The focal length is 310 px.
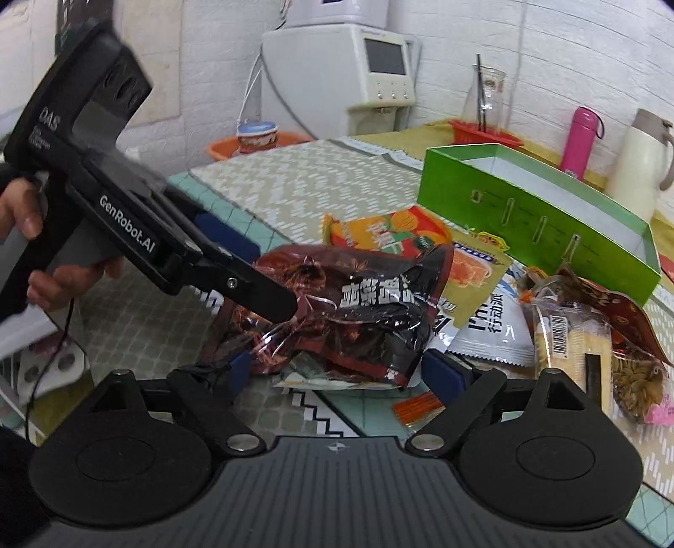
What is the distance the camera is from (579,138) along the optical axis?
47.2 centimetres

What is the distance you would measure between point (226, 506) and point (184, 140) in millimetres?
1095

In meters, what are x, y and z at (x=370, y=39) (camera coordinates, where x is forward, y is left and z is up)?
(0.612, -0.080, 0.576)

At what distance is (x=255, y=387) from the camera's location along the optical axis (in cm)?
15.8

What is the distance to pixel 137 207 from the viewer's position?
0.10 m

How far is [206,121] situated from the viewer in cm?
90.8

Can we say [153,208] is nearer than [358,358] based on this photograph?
Yes

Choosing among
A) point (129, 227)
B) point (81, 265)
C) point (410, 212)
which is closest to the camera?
point (129, 227)

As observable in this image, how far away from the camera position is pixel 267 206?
326 millimetres

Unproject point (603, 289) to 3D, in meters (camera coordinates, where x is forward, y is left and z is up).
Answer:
(0.151, -0.175, -0.010)

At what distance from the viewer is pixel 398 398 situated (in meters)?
0.16

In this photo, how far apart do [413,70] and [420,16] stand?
7.07 inches

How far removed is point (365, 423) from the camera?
14.6 cm

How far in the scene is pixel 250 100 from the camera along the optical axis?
0.96 m

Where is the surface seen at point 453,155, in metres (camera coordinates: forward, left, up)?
(0.353, -0.144, 0.148)

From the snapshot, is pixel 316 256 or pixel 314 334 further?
pixel 316 256

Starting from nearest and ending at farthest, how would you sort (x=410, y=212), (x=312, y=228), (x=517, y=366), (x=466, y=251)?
(x=517, y=366) → (x=466, y=251) → (x=410, y=212) → (x=312, y=228)

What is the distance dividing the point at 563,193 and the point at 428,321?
383mm

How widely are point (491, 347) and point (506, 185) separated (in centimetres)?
16.6

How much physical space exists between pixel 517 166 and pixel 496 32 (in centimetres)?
46.9

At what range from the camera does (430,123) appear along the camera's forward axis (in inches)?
30.95

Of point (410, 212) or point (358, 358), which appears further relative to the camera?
point (410, 212)

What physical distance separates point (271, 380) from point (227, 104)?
3.465ft
